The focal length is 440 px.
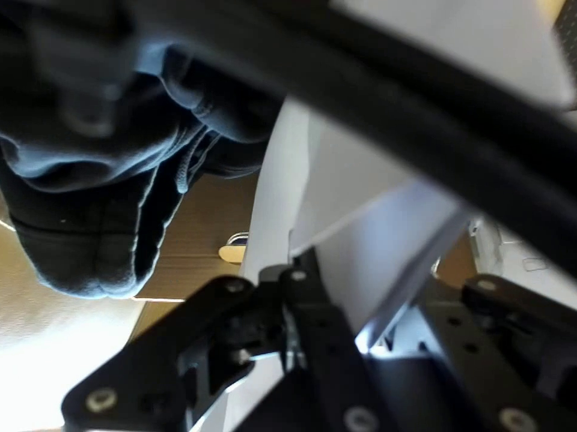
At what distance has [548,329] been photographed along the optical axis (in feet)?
0.367

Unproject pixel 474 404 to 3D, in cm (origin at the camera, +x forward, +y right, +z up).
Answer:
(7.8, 3.2, -3.2)

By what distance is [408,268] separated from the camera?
108 millimetres

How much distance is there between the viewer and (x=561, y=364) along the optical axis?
0.111 meters

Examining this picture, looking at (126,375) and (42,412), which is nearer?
(126,375)

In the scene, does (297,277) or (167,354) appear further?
(297,277)

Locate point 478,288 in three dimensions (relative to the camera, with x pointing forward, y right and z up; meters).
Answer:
(0.129, 0.053, -0.021)

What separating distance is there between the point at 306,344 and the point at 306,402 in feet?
0.043

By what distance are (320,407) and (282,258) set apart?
0.278 feet

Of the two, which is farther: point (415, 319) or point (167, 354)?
point (415, 319)

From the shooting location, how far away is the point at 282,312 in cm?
10.3

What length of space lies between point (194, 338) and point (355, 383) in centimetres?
3.9

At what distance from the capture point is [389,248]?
0.368ft

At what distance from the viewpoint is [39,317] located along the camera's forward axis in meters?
0.404

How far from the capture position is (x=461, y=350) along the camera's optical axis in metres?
0.094

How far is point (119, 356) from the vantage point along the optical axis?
91 mm

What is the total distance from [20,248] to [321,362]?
1.147 ft

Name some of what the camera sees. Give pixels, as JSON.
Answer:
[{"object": "box", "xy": [196, 234]}]
